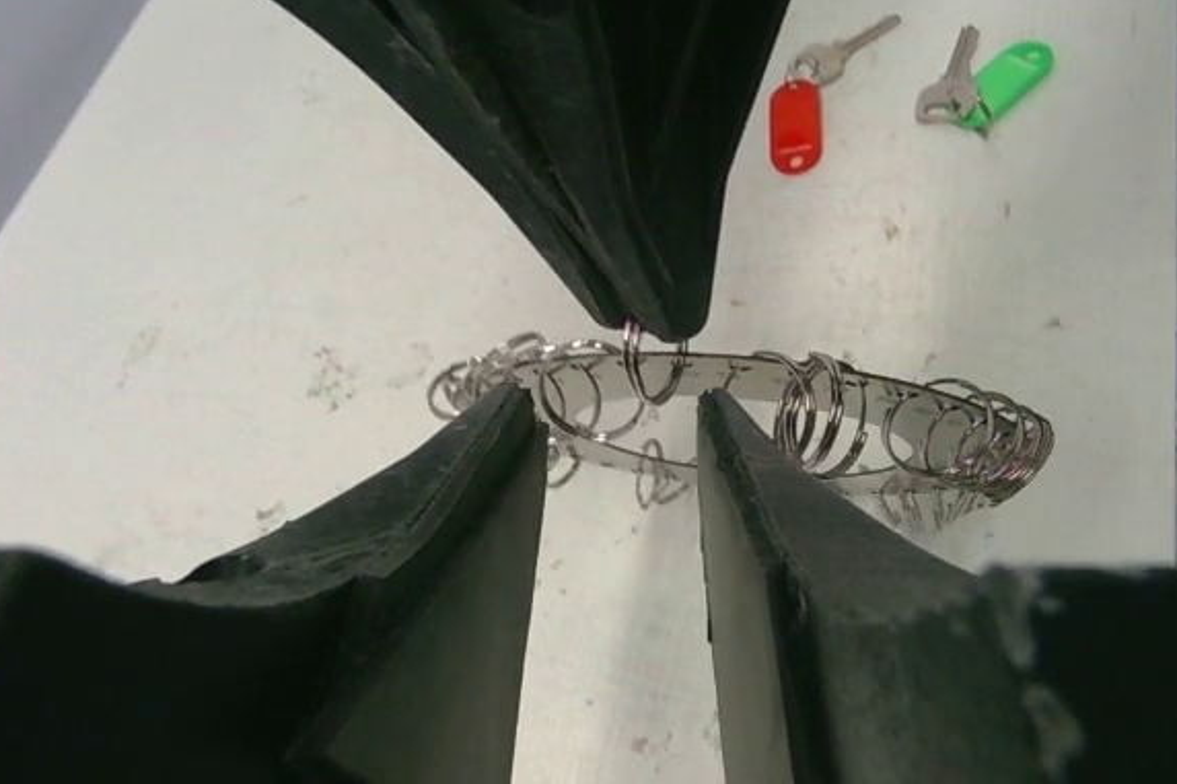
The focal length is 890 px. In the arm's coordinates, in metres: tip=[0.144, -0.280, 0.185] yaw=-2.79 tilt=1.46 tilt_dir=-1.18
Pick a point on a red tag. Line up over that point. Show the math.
Red tag: pixel (797, 105)
Going straight down, the gripper lands at: (823, 627)
Error right in the picture: about 0.011 m, ignoring height (the point only appears left of the landing spot because of the viewpoint)
Error up in the picture: about 0.215 m
Picture right, in the arm's axes = (cos(yaw), sin(yaw)) = (cos(-2.79), sin(-2.79)) = (-0.939, -0.344)
Picture up, in the arm's axes = (-sin(yaw), cos(yaw)) = (0.344, -0.939)
Move = error right * picture right + error up * picture up = 0.011 * (-0.939, -0.344) + 0.215 * (0.344, -0.939) = (0.064, -0.206) m
Target = tip + move = (0.144, -0.280) + (0.064, -0.206) = (0.208, -0.486) m
Length of the move = sqrt(0.064^2 + (-0.206)^2) = 0.216 m
Lined up before moving (within 0.02 m)? 0.216 >= 0.02, so no
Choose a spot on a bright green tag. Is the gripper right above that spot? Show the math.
Bright green tag: pixel (1015, 73)
Going straight down, the gripper lands at: (823, 627)
Error right in the picture: about 0.099 m
Error up in the picture: about 0.203 m
Picture right, in the arm's axes = (cos(yaw), sin(yaw)) = (cos(-2.79), sin(-2.79)) = (-0.939, -0.344)
Picture up, in the arm's axes = (-sin(yaw), cos(yaw)) = (0.344, -0.939)
Move = error right * picture right + error up * picture up = 0.099 * (-0.939, -0.344) + 0.203 * (0.344, -0.939) = (-0.023, -0.225) m
Target = tip + move = (0.144, -0.280) + (-0.023, -0.225) = (0.121, -0.505) m
Length of the move = sqrt((-0.023)^2 + (-0.225)^2) = 0.226 m
Lined up (within 0.02 m)? 0.226 >= 0.02, so no
